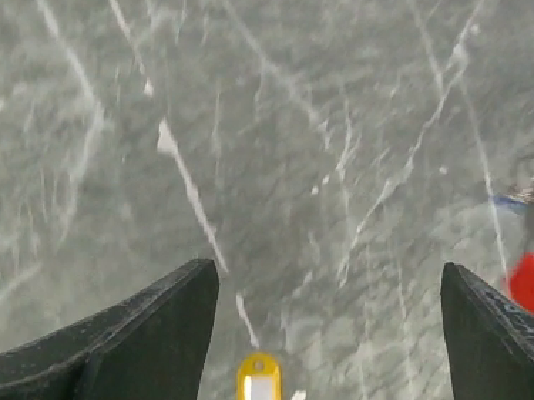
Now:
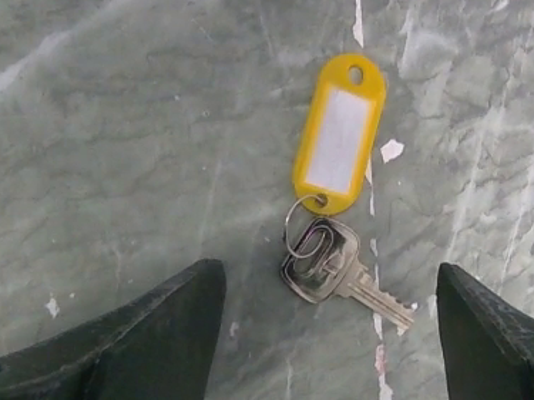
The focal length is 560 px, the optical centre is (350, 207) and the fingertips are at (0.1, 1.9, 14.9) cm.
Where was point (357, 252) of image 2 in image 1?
out of view
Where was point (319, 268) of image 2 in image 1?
out of view
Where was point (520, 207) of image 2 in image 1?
[409, 397]
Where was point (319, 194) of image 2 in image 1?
out of view
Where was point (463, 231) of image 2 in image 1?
out of view
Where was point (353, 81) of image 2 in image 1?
[259, 369]
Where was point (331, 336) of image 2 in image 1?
out of view
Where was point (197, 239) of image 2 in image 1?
out of view
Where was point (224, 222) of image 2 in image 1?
out of view
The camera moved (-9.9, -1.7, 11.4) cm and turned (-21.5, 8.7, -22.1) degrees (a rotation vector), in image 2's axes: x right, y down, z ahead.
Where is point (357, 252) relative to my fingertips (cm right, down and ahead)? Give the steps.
In image 1: out of view, so can't triangulate
Depth ≈ 17.7 cm
Right of the camera = (x − centre x) × depth / focal length = (357 − 350) × 17.7 / 560 = 0.2 cm
Down from the camera = (y − centre y) × depth / focal length = (252 − 207) × 17.7 / 560 = 1.4 cm
Offset = (right, down, depth) − fingertips = (0.2, 1.4, 17.7) − (0.1, 1.9, 14.9) = (0.1, -0.5, 2.8) cm
If I closed now, would that point be between the fingertips? no
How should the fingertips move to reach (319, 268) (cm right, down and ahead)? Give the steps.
In image 1: out of view, so can't triangulate
Depth ≈ 17.0 cm
Right of the camera = (x − centre x) × depth / focal length = (319 − 350) × 17.0 / 560 = -0.9 cm
Down from the camera = (y − centre y) × depth / focal length = (268 − 207) × 17.0 / 560 = 1.9 cm
Offset = (right, down, depth) − fingertips = (-0.9, 1.9, 17.0) − (0.1, 1.9, 14.9) = (-1.0, 0.0, 2.1) cm
If I closed now, would that point be between the fingertips? maybe
